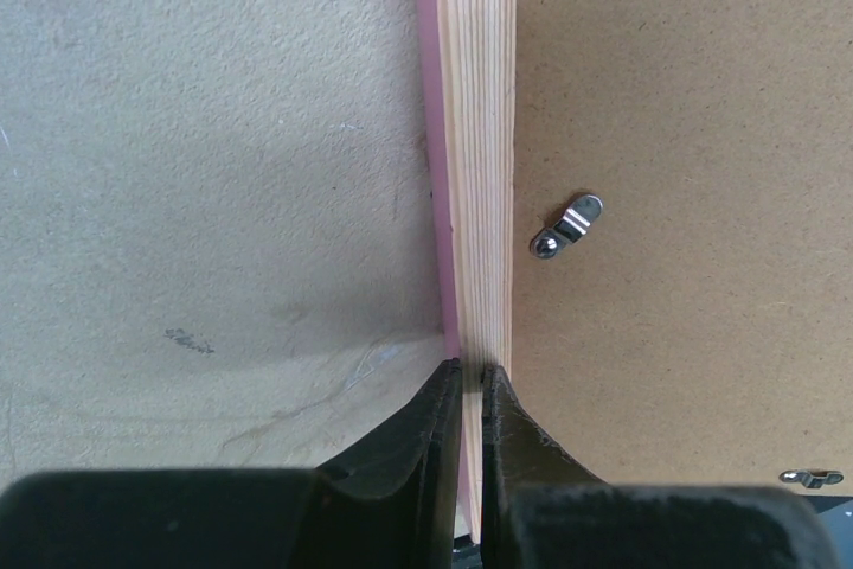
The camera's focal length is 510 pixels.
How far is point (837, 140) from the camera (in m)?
0.133
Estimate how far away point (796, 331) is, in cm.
17.2
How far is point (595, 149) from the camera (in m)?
0.124
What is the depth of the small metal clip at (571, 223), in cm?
13.5
